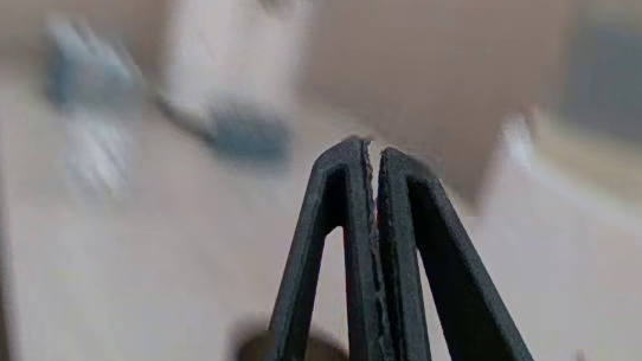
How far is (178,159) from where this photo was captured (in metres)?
1.052

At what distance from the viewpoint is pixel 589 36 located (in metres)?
0.488

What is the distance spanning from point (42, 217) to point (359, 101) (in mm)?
947

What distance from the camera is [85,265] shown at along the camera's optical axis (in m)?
0.726

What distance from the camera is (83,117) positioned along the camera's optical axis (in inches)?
32.89

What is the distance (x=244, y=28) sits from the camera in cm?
114.4

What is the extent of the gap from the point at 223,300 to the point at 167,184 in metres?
0.272

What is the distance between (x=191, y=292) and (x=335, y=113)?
87.6 centimetres

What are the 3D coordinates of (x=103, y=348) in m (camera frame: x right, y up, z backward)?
(-0.173, -0.135, -0.611)

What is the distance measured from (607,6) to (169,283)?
456 mm

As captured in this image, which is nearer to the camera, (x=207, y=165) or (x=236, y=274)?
(x=236, y=274)

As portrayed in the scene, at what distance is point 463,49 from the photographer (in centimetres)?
170.4

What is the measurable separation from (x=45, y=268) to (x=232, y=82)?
0.539m

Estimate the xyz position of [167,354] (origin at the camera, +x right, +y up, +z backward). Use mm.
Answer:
(-125, -143, -628)

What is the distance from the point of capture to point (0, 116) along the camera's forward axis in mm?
1039

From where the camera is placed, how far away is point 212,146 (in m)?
1.122

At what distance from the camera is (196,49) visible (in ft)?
3.850

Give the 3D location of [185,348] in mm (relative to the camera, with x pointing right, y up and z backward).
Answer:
(-113, -141, -642)

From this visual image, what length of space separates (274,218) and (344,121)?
1.959 feet

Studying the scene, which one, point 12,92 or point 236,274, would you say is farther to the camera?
point 12,92
